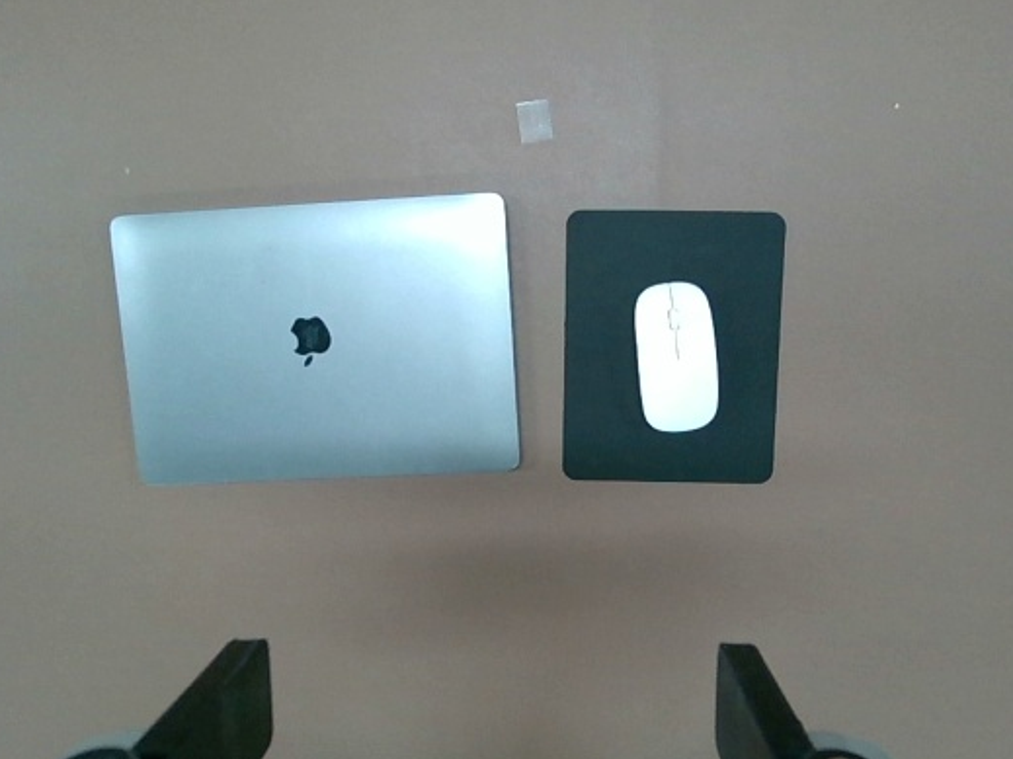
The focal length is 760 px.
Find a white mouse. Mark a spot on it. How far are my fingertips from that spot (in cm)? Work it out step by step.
Where the fingertips would meet: pixel (495, 661), depth ≈ 16.4 cm
White mouse: pixel (678, 358), depth ≈ 57.2 cm
Ahead = object depth − fingertip depth = 57.2 − 16.4 = 40.8 cm
Right of the fingertips ≈ 11.3 cm
Down from the fingertips ≈ -7.5 cm
Distance = √(ahead² + right² + down²) = √(40.8² + 11.3² + (-7.5)²) = 43.0 cm
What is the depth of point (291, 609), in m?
0.620
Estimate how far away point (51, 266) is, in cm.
59.0
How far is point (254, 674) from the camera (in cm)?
14.4
